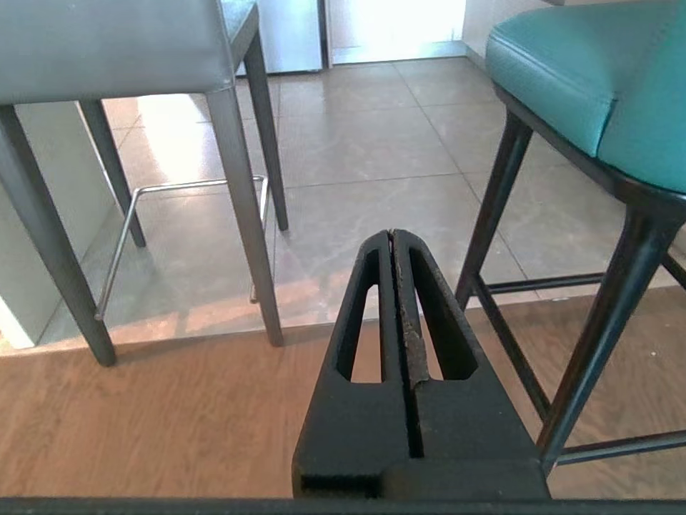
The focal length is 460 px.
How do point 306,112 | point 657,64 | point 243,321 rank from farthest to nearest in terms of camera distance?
1. point 306,112
2. point 243,321
3. point 657,64

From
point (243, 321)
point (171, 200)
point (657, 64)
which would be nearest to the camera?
point (657, 64)

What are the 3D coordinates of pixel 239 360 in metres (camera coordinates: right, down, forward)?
(-0.212, 0.211, 0.938)

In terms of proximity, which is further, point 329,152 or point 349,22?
point 349,22

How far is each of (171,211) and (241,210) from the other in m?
0.71

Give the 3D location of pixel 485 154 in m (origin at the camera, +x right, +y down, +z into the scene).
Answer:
(0.505, -0.364, 1.598)

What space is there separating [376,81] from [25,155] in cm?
179.8

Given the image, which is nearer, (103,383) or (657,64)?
(657,64)

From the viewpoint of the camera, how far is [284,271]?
1150mm

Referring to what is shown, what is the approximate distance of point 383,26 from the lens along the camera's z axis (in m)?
2.31

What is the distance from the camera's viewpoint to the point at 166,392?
0.89m

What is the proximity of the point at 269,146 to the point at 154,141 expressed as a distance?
2.870ft

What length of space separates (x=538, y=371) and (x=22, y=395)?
1.01 meters

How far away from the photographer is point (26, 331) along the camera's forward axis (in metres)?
0.96

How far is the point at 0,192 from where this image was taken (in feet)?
3.00

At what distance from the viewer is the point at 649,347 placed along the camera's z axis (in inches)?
35.85

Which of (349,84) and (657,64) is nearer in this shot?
(657,64)

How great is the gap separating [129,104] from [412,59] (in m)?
1.44

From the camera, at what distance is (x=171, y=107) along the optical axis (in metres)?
2.05

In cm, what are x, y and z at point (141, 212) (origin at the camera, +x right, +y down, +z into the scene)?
(-60.5, -13.4, 138.3)

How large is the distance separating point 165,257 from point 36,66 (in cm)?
66.1

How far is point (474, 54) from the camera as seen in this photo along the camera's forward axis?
89.27 inches

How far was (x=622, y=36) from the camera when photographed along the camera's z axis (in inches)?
18.30
